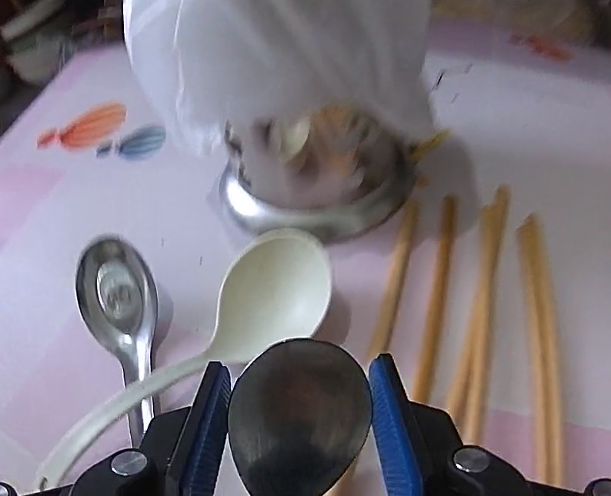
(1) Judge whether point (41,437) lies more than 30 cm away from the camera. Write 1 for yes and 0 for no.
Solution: 0
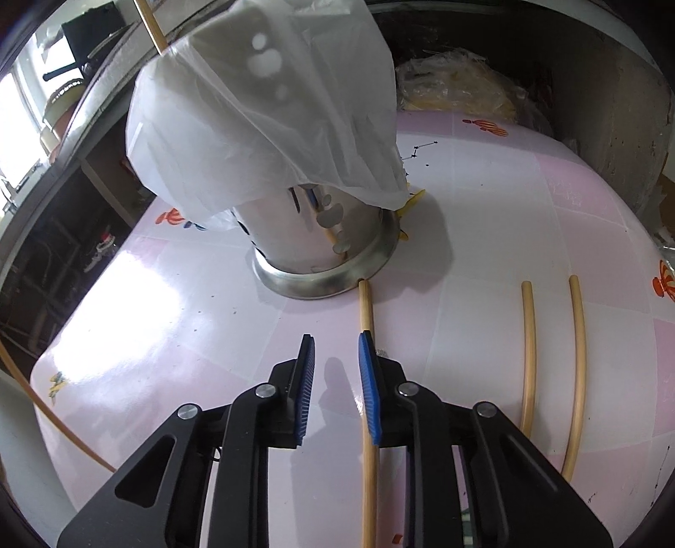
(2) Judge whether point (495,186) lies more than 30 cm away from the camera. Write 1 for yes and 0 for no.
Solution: 0
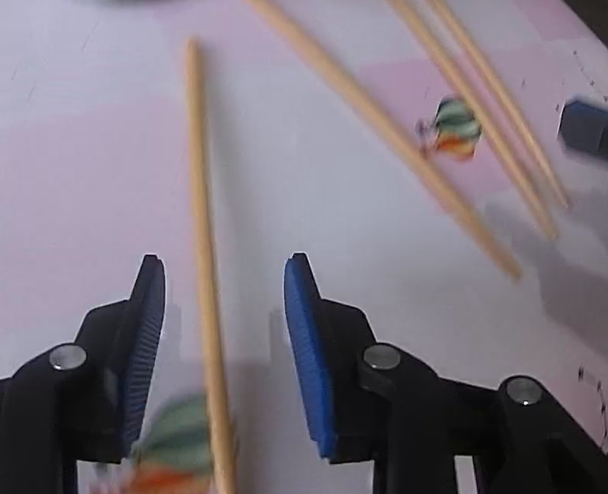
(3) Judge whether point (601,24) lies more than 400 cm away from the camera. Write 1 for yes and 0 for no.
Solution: 0
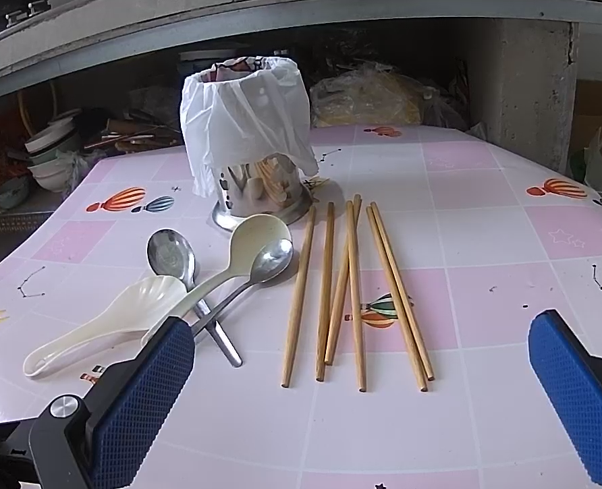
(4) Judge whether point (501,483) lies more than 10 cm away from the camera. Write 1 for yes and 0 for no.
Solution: 1
